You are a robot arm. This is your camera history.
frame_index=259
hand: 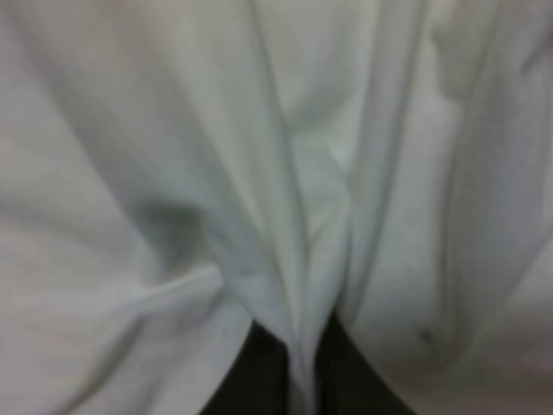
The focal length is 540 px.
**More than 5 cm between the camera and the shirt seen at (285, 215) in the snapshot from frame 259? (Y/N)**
Y

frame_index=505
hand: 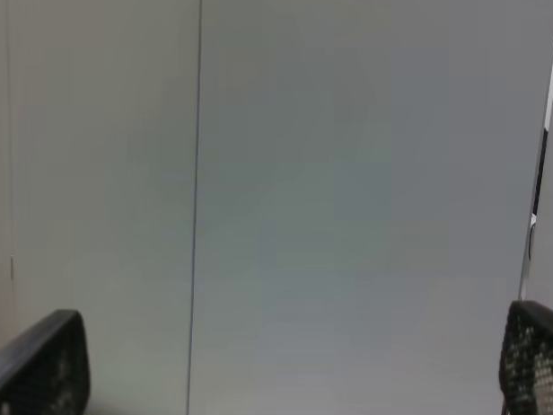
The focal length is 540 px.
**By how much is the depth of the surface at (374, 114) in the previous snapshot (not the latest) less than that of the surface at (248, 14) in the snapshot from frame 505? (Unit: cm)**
39.9 cm

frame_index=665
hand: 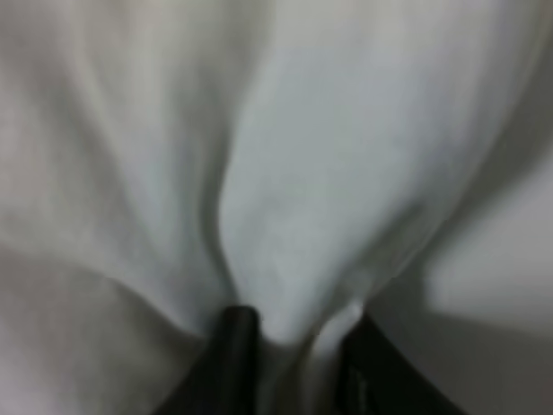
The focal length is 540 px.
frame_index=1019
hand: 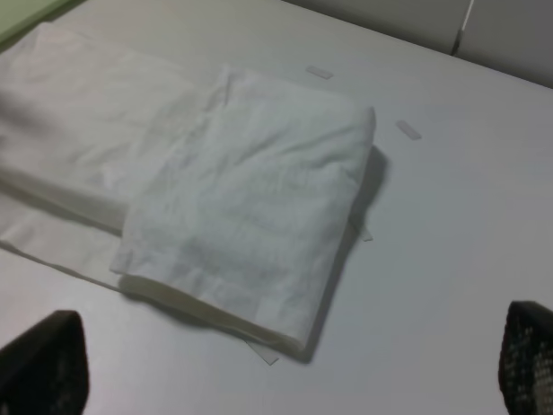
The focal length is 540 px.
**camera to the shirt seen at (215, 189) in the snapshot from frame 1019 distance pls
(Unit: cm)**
39.3 cm

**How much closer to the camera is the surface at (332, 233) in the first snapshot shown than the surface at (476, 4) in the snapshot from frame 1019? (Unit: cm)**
48.9 cm

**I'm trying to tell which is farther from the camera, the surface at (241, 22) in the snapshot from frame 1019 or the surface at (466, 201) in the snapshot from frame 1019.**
the surface at (241, 22) in the snapshot from frame 1019

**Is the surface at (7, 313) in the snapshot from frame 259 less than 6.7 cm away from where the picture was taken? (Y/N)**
N

